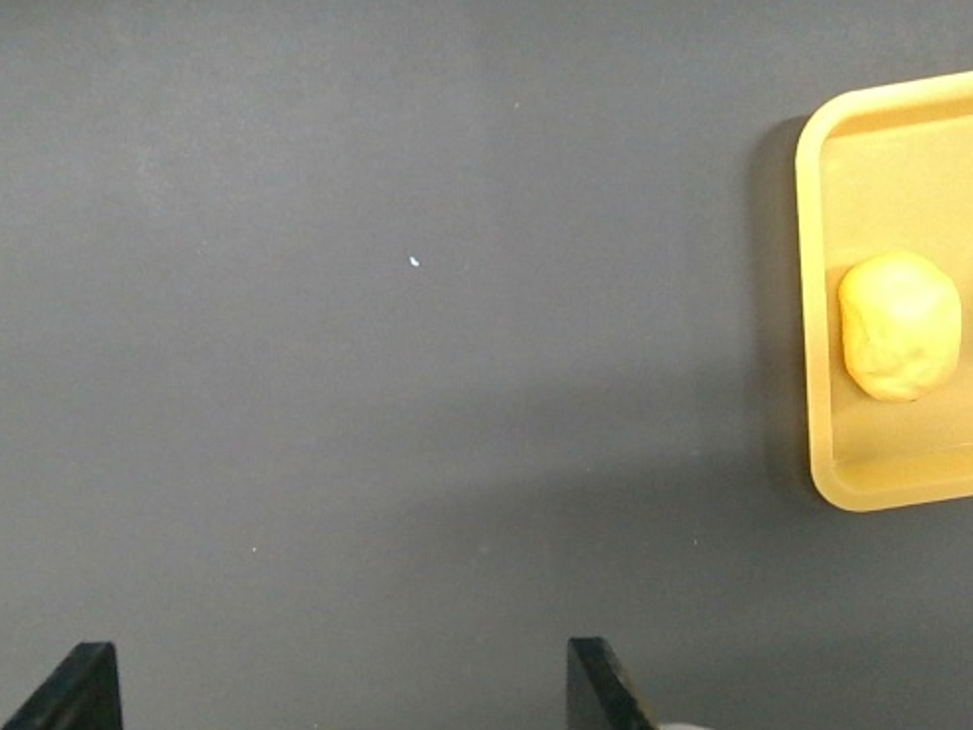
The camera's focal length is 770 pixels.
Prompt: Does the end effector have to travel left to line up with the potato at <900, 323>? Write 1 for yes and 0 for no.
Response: 0

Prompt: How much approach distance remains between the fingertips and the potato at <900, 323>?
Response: About 0.291 metres.

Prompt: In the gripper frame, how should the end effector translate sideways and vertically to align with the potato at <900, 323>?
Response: 0.308 metres right, 0.082 metres up.

